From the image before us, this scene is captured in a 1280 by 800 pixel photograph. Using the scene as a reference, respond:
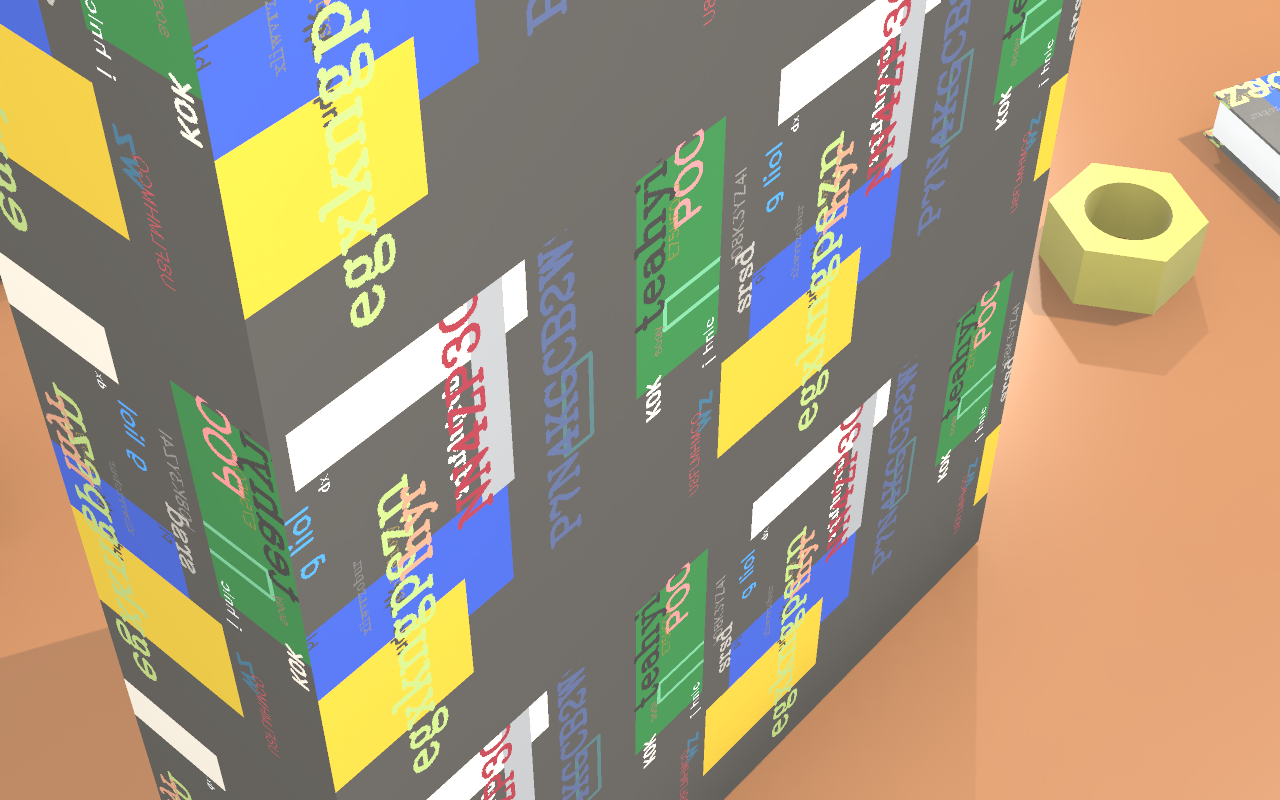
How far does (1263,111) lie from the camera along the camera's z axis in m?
0.61

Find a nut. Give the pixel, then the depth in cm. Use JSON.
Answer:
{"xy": [1127, 215], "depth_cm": 58.6}

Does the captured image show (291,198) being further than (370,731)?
No

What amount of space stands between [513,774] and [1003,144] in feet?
0.51

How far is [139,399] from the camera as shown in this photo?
0.28 meters

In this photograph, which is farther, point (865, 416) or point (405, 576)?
point (865, 416)

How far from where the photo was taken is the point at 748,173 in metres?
0.32

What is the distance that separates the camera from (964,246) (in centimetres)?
40.8

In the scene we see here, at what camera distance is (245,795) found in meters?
0.35

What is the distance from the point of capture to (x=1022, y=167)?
41.2cm

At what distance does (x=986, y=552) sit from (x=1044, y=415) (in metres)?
0.05

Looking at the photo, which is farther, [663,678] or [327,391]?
[663,678]

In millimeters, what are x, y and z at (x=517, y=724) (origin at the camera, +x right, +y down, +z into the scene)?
(-22, 57, 356)

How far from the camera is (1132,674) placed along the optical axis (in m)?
0.48

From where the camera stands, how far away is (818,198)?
34.7 cm

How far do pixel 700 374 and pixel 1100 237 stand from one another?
9.84 inches

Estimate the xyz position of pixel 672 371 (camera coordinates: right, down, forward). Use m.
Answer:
(0.005, -0.005, 0.336)

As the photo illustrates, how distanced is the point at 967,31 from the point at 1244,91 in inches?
11.21
